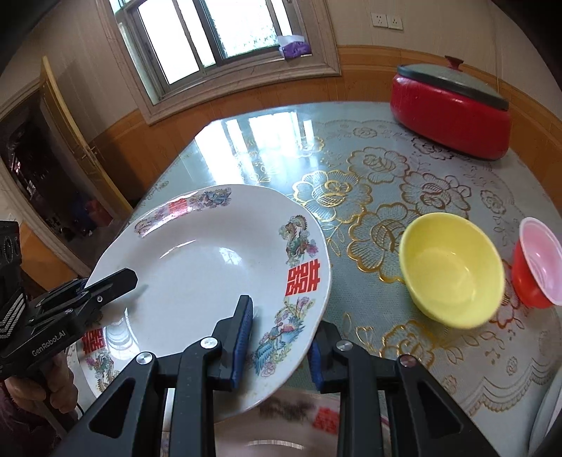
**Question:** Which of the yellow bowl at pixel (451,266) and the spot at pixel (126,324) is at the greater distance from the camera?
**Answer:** yellow bowl at pixel (451,266)

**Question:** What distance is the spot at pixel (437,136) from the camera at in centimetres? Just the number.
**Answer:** 30

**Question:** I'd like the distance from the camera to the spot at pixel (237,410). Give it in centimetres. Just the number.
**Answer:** 7

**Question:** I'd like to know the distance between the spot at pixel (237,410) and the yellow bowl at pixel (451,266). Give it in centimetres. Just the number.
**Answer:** 23

